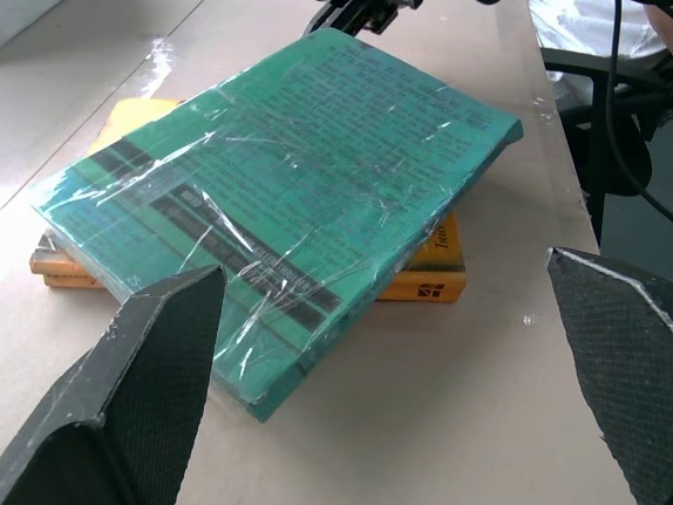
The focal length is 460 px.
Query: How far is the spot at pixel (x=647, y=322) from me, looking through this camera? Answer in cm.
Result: 6.8cm, roughly.
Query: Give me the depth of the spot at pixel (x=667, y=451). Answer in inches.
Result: I'd say 2.5in.
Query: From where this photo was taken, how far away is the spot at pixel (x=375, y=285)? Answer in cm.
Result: About 20.7cm from the camera.
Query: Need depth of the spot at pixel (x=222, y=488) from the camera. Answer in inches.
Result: Approximately 7.3in.
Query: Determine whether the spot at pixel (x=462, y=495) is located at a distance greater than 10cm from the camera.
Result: Yes.
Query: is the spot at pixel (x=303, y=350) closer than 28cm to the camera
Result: Yes.
